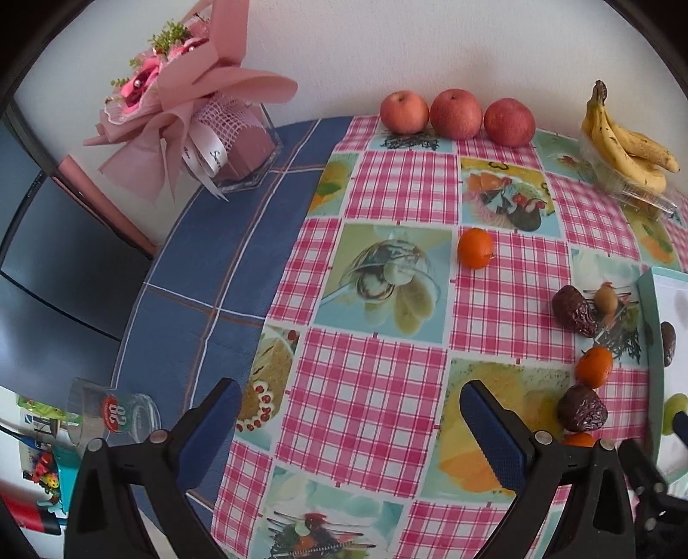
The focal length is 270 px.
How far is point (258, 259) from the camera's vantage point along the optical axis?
28.7cm

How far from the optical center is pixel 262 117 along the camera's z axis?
31.7 cm

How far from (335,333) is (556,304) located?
19.3 cm

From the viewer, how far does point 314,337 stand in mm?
230

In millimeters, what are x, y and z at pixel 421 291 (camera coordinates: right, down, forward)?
(63, -10, 223)

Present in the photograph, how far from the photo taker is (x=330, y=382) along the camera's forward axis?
0.210m

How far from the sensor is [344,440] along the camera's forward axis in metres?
0.188

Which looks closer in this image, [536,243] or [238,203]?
[536,243]

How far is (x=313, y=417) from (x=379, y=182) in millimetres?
254

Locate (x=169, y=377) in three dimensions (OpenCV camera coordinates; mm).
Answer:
(-216, 90, 256)

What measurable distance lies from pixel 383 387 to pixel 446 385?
50 mm

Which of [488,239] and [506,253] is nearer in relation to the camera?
[488,239]

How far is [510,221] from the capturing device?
22.3cm

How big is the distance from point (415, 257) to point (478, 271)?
0.060 meters

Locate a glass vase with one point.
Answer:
[247, 159]

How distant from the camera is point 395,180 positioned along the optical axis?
0.276 metres

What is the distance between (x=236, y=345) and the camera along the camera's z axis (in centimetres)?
24.9

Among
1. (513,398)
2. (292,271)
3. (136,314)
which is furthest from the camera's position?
(136,314)
